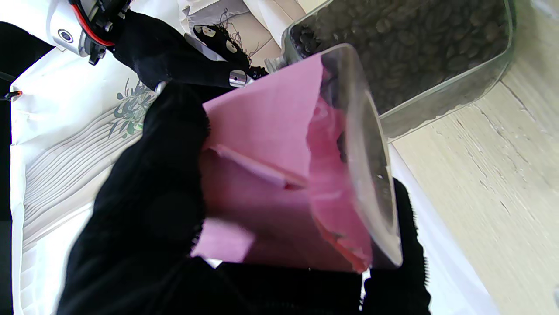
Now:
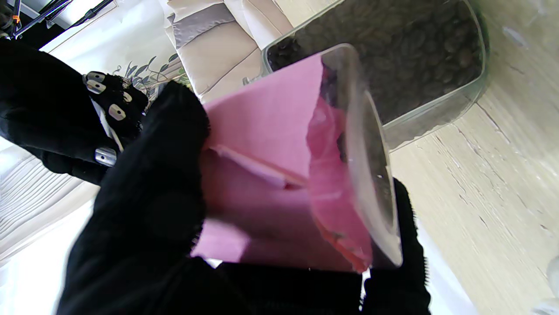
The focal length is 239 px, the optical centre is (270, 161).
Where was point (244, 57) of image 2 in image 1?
[258, 48]
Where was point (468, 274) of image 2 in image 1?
[486, 263]
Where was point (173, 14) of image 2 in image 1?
[187, 6]
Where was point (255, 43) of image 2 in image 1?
[269, 33]
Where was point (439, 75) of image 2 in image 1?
[465, 49]
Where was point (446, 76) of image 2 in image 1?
[472, 50]
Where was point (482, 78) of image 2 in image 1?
[508, 52]
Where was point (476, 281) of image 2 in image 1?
[494, 271]
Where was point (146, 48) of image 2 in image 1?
hidden
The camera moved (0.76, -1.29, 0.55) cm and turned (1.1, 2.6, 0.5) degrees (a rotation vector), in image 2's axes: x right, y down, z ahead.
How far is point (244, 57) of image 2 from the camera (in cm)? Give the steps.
In image 1: (258, 48)
Lens distortion: small
Corrected for the turn = (258, 48) rotated by (-1.1, -2.6, -0.5) degrees = (246, 53)
Shift in y = 53 − 57 = -4 px, too small to triangulate
Depth ≈ 63.9 cm
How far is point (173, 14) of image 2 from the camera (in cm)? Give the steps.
In image 1: (187, 6)
Lens distortion: small
Corrected for the turn = (187, 6) rotated by (-1.1, -2.6, -0.5) degrees = (174, 11)
Shift in y = 11 − 14 = -3 px, too small to triangulate
Depth ≈ 83.6 cm
